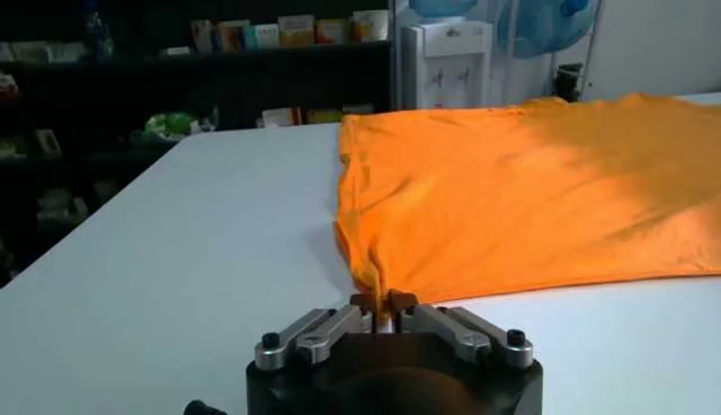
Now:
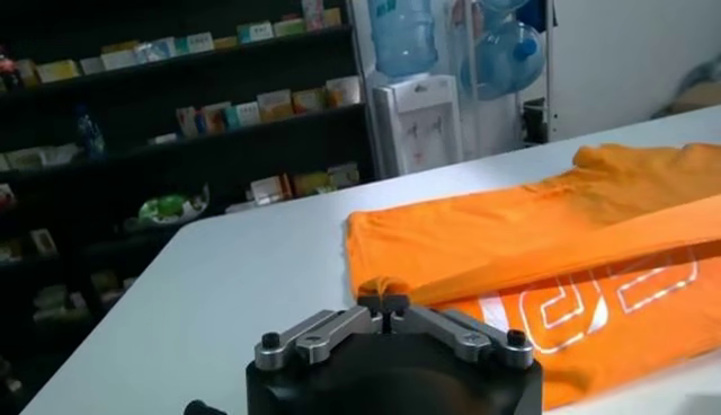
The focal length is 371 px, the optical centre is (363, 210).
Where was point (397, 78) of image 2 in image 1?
[429, 18]
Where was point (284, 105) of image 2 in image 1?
[306, 32]
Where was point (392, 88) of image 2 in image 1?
[422, 28]
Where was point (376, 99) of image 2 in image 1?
[404, 39]
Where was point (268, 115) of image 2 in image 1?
[288, 41]
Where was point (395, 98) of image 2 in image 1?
[425, 40]
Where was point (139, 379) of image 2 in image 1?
[122, 276]
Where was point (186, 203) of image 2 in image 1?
[194, 123]
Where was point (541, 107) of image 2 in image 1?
[577, 73]
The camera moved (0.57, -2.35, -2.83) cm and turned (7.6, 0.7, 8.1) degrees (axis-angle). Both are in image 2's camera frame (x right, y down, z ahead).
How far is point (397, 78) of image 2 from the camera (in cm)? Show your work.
Match in image 1: (429, 18)
Lens distortion: small
Corrected for the turn = (429, 18) rotated by (-7.6, -0.7, -8.1) degrees = (398, 70)
Parallax in y = 70 − 78 = -8 px, too small to triangulate
Depth ≈ 156.7 cm
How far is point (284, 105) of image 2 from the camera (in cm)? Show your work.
Match in image 1: (306, 32)
Lens distortion: small
Corrected for the turn = (306, 32) rotated by (-7.6, -0.7, -8.1) degrees = (284, 98)
Parallax in y = 98 − 105 = -7 px, too small to triangulate
Depth ≈ 168.3 cm
